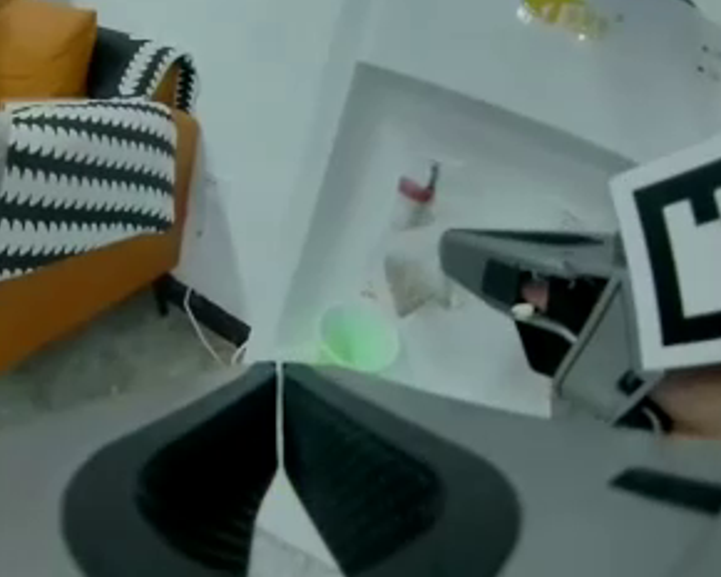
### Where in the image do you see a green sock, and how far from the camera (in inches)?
I'd need a view that shows the green sock, and this one doesn't.

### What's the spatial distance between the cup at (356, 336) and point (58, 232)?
16.2 in.

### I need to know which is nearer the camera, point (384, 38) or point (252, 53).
Point (384, 38).

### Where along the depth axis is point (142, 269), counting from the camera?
28.5 in.

